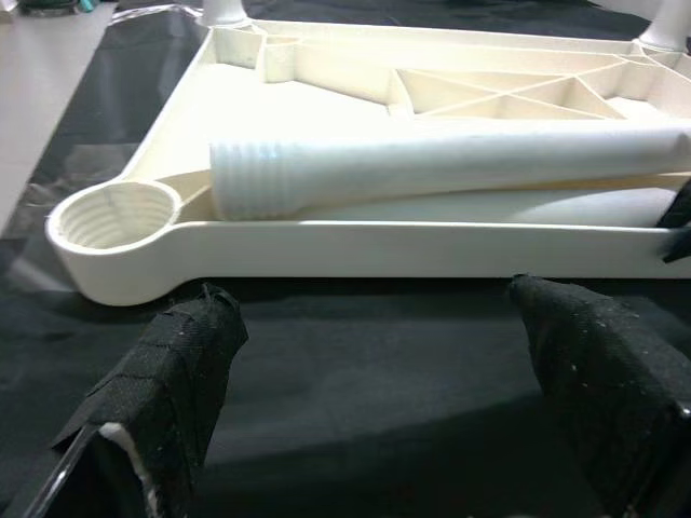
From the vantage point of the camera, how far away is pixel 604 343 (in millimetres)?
71

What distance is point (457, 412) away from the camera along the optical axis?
16.5cm

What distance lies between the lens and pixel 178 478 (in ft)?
0.233

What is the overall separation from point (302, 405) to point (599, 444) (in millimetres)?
107

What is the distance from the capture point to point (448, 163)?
7.30 inches

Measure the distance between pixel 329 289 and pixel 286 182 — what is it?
5.0cm

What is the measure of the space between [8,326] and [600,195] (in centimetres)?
25.1

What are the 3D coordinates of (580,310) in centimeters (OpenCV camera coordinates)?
(4.1, 0.9, 7.8)

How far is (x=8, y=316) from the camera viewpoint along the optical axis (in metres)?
0.162

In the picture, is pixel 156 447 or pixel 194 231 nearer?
pixel 156 447

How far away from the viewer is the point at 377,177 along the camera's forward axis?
0.180 metres

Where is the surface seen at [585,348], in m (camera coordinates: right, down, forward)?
(0.040, 0.015, 0.075)

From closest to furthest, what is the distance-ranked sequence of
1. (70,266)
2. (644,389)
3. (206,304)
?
(644,389)
(206,304)
(70,266)

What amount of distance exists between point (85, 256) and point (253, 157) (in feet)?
0.218

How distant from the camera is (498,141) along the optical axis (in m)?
0.189

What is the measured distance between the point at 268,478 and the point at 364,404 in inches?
1.63

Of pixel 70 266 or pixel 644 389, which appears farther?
pixel 70 266

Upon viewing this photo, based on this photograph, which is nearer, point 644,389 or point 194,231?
point 644,389

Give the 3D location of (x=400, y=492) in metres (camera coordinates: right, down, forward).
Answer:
(0.017, 0.083, 0.157)

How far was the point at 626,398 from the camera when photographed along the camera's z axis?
0.213 feet

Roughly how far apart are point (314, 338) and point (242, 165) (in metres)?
0.071

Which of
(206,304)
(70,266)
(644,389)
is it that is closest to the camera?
(644,389)

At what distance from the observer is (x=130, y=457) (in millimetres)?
60
